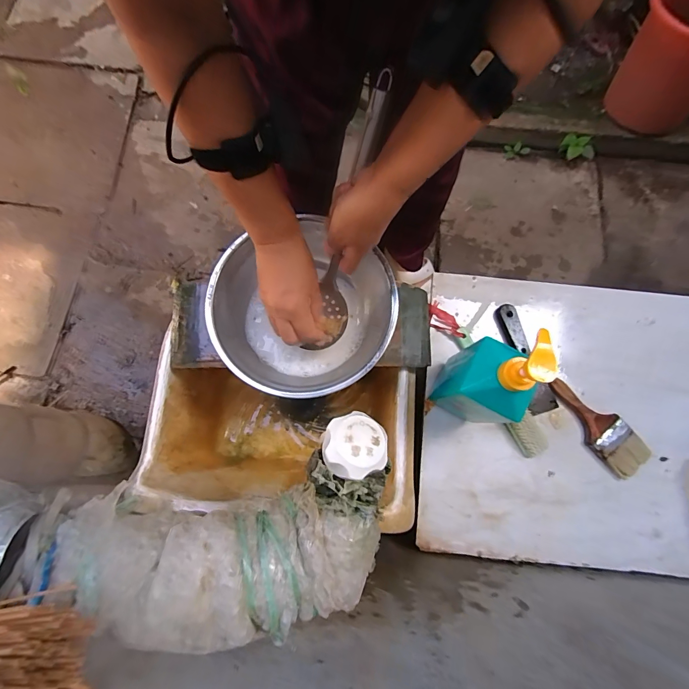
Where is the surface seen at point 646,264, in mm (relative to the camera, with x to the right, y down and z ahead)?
(891, -237, 1079)

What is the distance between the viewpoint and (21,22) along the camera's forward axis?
4.308ft

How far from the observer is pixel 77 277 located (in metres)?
1.076

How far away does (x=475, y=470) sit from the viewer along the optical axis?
22.95 inches

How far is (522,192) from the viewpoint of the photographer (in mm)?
1131

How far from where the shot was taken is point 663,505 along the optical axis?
56.8 cm

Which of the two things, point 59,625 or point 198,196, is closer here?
point 59,625

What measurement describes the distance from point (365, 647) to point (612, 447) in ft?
1.635

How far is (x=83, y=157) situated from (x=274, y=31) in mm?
1058

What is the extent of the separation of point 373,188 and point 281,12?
29.3cm

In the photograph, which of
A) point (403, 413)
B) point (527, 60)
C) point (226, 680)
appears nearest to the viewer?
point (226, 680)

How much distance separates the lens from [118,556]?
212 millimetres

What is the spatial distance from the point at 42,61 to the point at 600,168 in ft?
6.217

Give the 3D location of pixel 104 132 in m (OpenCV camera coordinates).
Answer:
(-0.776, -0.683, 1.183)

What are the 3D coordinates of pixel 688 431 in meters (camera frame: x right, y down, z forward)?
(0.557, 0.140, 0.594)

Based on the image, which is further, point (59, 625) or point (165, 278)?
point (165, 278)

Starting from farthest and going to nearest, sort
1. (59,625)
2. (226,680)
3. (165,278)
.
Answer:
1. (165,278)
2. (226,680)
3. (59,625)

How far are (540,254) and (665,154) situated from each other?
0.561 meters

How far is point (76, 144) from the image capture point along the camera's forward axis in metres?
1.190

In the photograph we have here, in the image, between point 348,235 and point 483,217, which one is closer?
point 348,235

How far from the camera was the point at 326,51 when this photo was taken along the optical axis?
476 mm

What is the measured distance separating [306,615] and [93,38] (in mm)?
1785

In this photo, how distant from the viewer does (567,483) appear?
0.581 m
